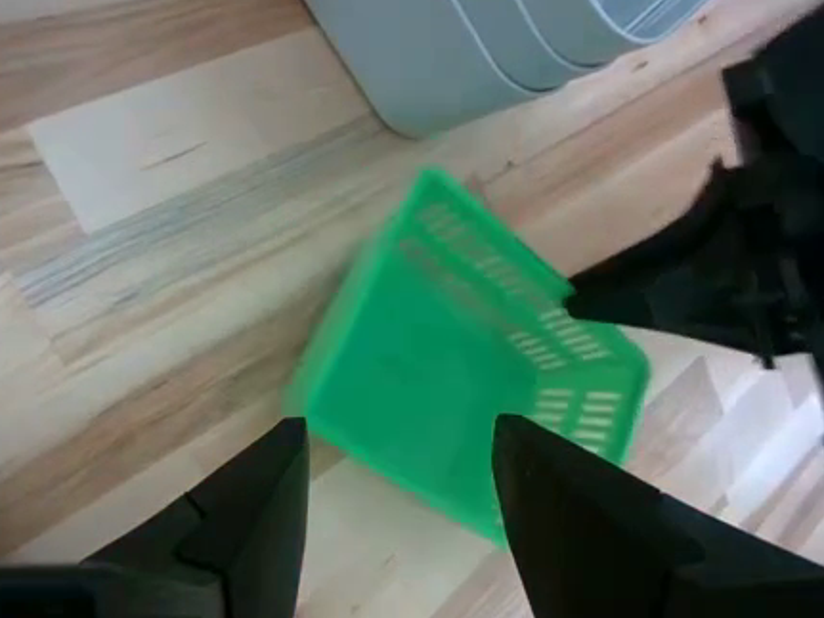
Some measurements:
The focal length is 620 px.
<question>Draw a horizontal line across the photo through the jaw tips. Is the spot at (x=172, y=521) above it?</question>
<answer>no</answer>
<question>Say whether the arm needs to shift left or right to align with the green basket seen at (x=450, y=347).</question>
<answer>right</answer>
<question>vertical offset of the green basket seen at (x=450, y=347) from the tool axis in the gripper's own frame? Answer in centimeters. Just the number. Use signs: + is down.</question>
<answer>5</answer>
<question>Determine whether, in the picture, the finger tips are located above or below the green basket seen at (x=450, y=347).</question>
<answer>below</answer>
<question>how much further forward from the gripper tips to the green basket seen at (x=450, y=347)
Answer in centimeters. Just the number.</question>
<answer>18</answer>
